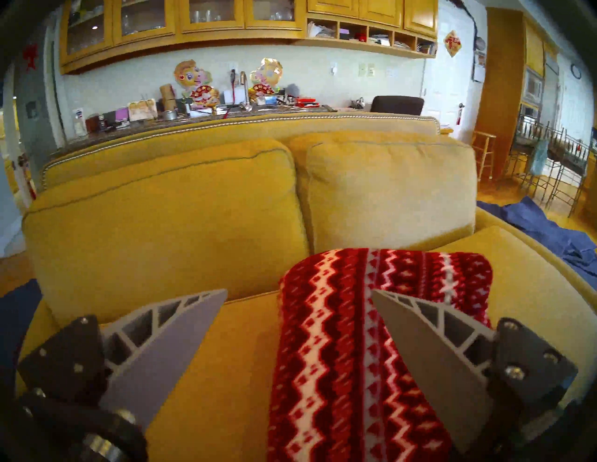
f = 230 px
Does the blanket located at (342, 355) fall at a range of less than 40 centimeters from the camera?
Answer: Yes.
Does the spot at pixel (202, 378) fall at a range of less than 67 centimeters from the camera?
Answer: Yes.
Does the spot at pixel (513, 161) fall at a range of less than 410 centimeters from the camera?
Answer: Yes.
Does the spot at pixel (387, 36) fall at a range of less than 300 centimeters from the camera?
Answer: Yes.
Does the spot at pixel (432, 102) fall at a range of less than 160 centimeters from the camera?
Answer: No.
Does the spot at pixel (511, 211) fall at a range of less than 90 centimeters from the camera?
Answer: No.
